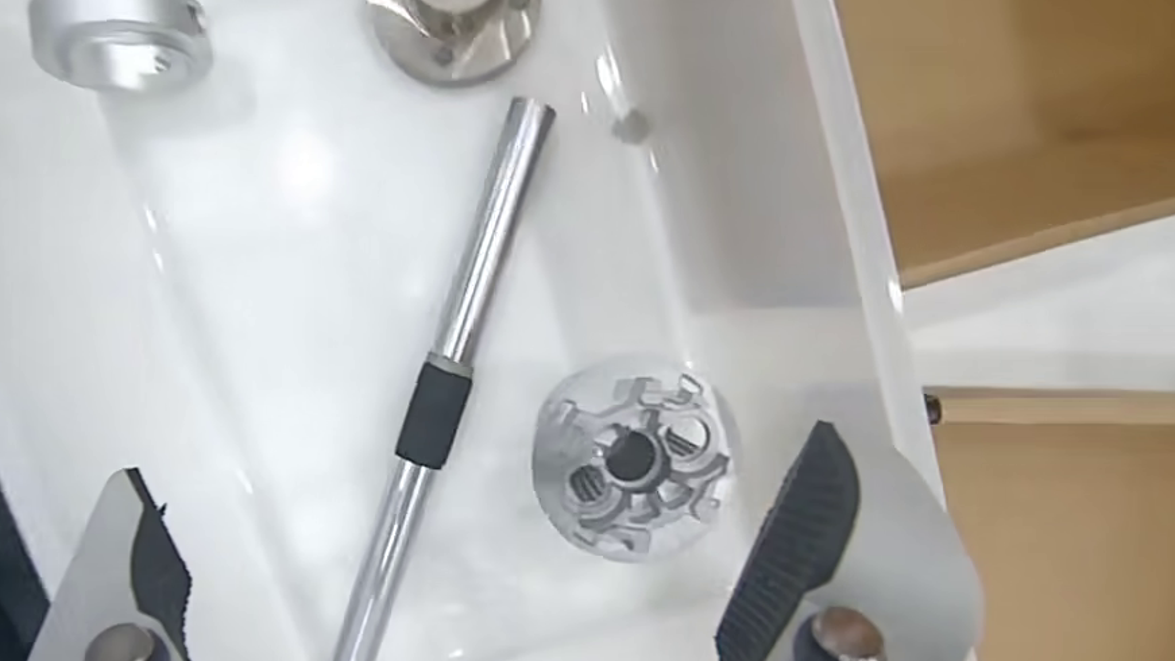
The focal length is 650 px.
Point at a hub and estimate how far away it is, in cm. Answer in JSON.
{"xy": [634, 464], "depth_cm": 16.6}
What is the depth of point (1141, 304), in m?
0.240
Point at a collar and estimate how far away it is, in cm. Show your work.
Location: (113, 30)
Endpoints: (30, 34), (207, 34)
Apparent size = 207 - 30 = 177 px
Physical size ≈ 4.6 cm
Distance from the camera = focal length · physical size / apparent size = 650 · 4.6 / 177 = 16.9 cm
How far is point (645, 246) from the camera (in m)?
0.224
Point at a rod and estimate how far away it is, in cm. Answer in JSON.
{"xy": [435, 408], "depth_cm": 21.4}
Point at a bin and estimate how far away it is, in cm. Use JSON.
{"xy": [248, 258], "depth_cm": 22.0}
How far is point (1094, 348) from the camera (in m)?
0.242
